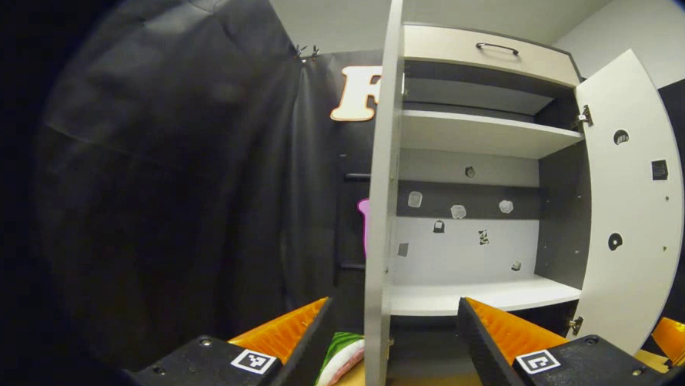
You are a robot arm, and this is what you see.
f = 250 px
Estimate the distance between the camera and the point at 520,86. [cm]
39.0 centimetres

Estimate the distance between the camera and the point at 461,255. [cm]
58.5 centimetres

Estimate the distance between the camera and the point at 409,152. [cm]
61.0 centimetres

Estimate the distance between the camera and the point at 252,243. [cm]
68.0 centimetres

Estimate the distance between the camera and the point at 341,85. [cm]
75.5 centimetres

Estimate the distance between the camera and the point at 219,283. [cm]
54.7 centimetres

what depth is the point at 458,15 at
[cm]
98.5 centimetres

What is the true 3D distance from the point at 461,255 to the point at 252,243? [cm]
59.3 centimetres

